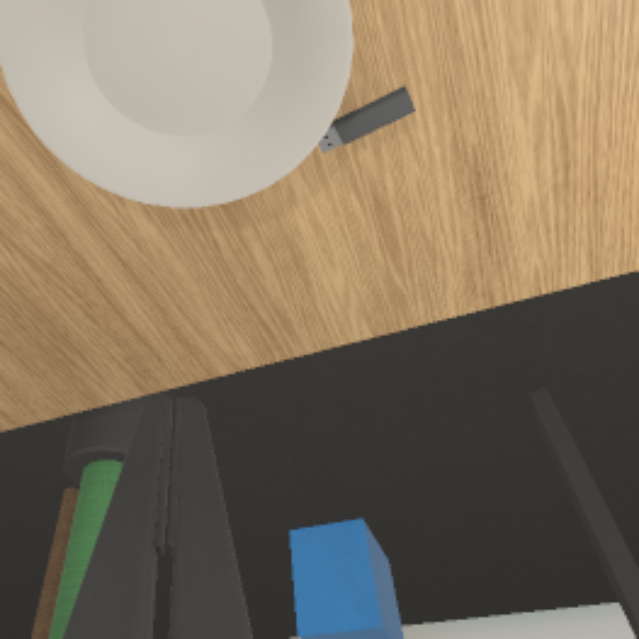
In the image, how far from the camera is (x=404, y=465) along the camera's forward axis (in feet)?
8.330

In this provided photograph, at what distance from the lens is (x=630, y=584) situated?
177.5 centimetres

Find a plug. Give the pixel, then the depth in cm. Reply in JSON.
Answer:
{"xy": [368, 120], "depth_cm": 28.6}

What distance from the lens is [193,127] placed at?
0.279m

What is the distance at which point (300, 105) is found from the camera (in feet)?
0.884

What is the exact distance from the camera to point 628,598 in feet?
5.762

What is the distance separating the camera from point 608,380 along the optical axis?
2194mm

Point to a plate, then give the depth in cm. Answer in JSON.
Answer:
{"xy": [173, 27], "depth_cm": 23.9}
